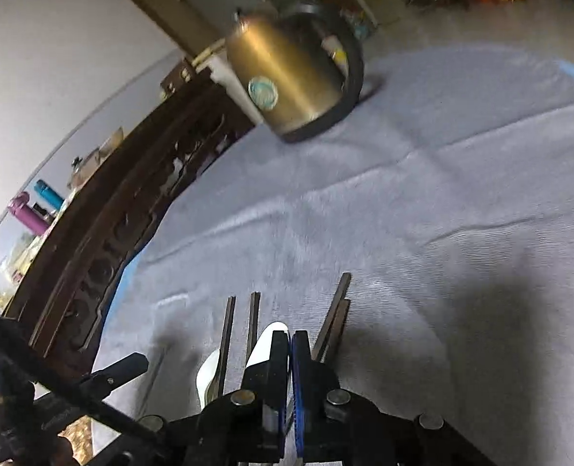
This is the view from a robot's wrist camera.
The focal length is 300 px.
Input: So how far away from us is the point at [531, 175] in this picture?
Output: 0.170 m
Input: Give an estimate of the distance between the point at [485, 449] and the point at [512, 374].
Output: 0.043 m
Input: What depth does the camera see the point at [66, 153] at?
Output: 1.288 m
Input: How far off is the point at [44, 156] from the point at [531, 175]?
Output: 1.854 m
Input: Which one is more distant from the lens: the point at [44, 156] or the point at [531, 243]?
Output: the point at [44, 156]
